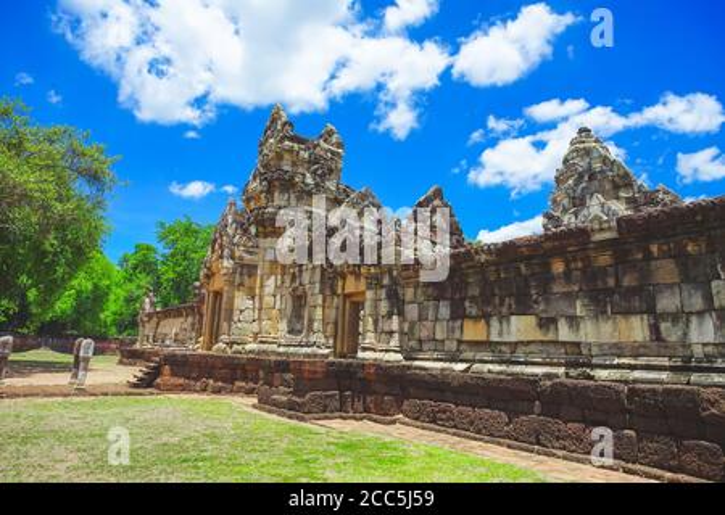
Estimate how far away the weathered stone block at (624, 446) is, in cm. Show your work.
Edges: (626, 429), (626, 462)
Real size ≈ 35.1 cm
Apparent size = 462 - 429 = 33 px
Focal length ≈ 510 px
Distance = focal length * real size / apparent size = 510 * 35.1 / 33 = 542.5 cm
